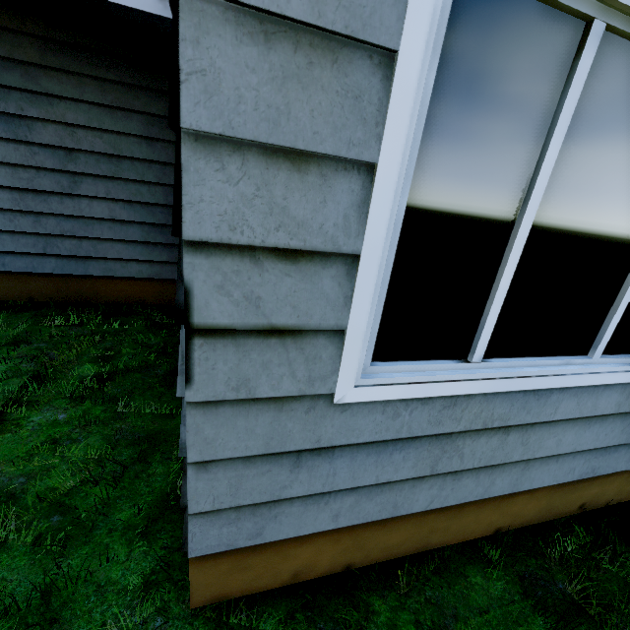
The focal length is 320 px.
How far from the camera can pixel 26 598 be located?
142 cm

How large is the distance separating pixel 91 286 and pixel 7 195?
128 cm

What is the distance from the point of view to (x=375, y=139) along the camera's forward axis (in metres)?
0.84

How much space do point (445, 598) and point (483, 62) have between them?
7.63 feet

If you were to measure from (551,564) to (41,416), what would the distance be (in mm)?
3615

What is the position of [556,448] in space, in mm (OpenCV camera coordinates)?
(1313, 724, 1711)

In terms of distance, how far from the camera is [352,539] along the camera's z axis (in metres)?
1.56

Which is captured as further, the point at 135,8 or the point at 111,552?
the point at 135,8

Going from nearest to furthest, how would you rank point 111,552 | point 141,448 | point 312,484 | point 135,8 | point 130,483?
1. point 312,484
2. point 111,552
3. point 130,483
4. point 141,448
5. point 135,8

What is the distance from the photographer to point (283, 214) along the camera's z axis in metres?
0.85

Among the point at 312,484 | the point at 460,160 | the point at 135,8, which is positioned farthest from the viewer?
the point at 135,8

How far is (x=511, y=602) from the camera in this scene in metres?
1.62

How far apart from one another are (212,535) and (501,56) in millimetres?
1898

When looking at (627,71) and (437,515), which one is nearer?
(627,71)

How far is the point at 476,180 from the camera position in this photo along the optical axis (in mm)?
1028

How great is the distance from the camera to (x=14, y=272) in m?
3.93

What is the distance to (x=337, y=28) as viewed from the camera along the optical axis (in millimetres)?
716

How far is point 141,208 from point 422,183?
4086mm

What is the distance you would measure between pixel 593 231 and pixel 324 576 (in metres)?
2.05

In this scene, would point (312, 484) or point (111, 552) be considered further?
point (111, 552)

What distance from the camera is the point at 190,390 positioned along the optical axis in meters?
0.97

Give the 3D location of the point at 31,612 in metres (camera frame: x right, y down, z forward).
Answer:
(-1.24, 1.30, 1.38)

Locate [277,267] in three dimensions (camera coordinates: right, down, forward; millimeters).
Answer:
(-109, -137, 906)
